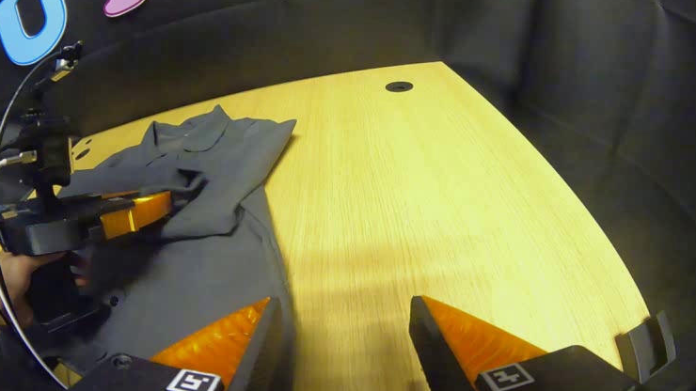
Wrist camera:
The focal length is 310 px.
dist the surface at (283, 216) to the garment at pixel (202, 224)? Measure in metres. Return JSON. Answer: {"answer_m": 0.093}
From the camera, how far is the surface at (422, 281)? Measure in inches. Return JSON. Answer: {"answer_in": 9.5}
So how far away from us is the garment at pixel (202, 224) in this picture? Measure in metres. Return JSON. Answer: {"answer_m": 0.308}
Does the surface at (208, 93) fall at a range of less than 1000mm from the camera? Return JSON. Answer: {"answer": true}
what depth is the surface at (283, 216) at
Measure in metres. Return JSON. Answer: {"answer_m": 0.328}
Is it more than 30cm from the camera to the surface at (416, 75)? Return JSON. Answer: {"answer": true}
